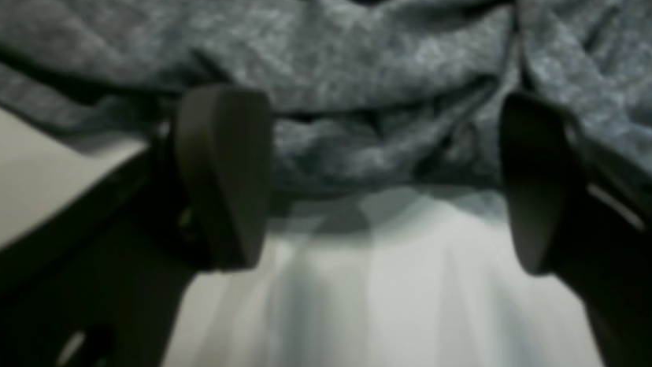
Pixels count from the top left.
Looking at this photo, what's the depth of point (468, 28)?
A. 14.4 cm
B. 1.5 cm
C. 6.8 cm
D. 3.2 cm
A. 14.4 cm
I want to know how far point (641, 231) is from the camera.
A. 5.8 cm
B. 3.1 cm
A. 5.8 cm
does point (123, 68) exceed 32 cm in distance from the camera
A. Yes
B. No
B. No
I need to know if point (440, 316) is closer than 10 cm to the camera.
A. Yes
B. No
B. No
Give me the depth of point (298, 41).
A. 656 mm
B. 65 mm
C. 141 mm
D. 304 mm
C. 141 mm
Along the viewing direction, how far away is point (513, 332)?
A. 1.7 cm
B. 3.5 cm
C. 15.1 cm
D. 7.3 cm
C. 15.1 cm
